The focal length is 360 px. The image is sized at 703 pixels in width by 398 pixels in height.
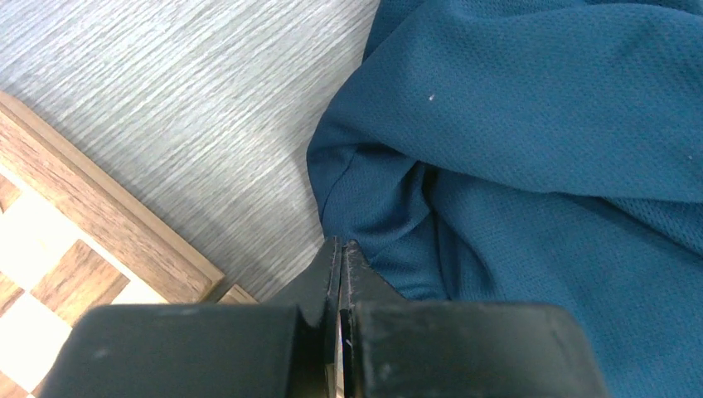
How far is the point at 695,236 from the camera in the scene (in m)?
0.11

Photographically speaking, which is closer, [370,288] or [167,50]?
[370,288]

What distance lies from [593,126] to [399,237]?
0.09 metres

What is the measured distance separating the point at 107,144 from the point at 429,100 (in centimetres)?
16.3

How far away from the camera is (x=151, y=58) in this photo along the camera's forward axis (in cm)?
18.6

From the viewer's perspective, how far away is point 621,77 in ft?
0.36

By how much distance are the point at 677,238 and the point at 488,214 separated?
0.188 feet

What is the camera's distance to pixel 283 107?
192 mm

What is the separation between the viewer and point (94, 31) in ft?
0.60

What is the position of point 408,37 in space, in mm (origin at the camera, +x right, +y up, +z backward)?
(21, 57, -123)

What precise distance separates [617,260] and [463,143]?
7.0 centimetres

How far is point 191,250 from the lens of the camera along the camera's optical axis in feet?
0.57

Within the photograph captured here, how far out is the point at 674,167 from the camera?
10.6 centimetres

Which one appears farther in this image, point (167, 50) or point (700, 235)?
point (167, 50)

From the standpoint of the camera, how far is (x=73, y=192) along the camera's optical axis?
15.4 cm

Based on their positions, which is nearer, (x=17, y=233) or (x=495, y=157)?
(x=495, y=157)

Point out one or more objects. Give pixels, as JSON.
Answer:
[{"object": "crumpled blue mesh cloth", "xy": [539, 166]}]

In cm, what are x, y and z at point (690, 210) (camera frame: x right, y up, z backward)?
(10.8, -0.2, -11.1)
